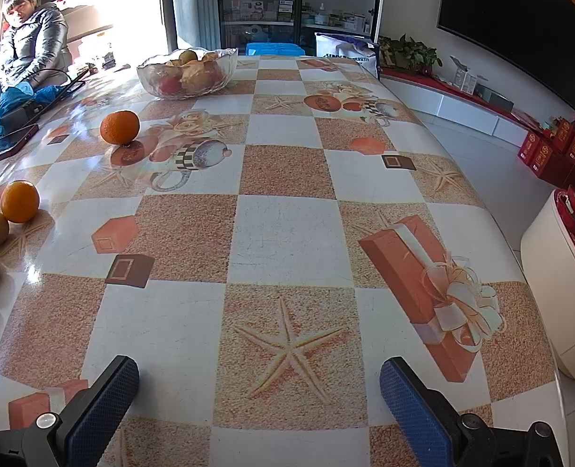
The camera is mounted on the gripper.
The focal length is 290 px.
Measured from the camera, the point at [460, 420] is 60 millimetres away.
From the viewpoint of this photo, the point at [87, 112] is 296 millimetres away.
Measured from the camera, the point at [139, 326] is 113 millimetres away.
